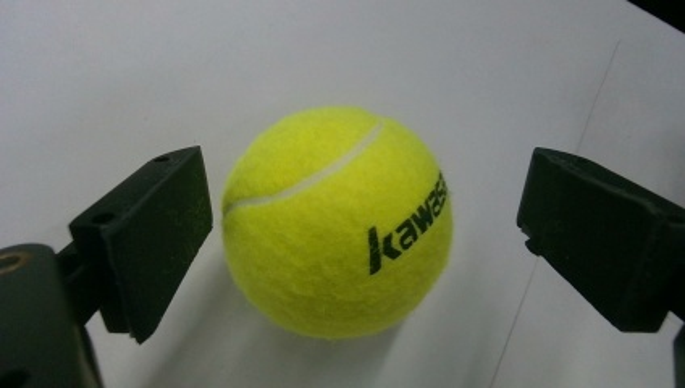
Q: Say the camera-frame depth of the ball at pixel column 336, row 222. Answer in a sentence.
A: Looking through the camera, the ball at pixel column 336, row 222 is about 0.07 m away.
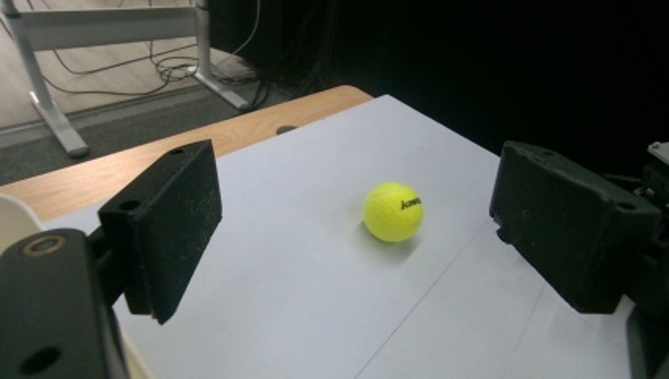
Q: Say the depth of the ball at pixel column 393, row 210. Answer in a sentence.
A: Looking through the camera, the ball at pixel column 393, row 210 is about 0.35 m away.
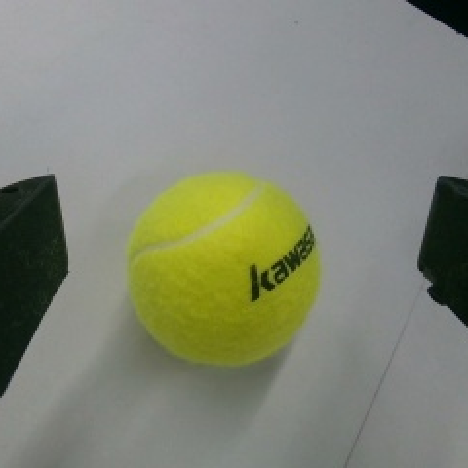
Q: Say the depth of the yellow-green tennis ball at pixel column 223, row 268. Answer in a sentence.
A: Looking through the camera, the yellow-green tennis ball at pixel column 223, row 268 is about 0.12 m away.
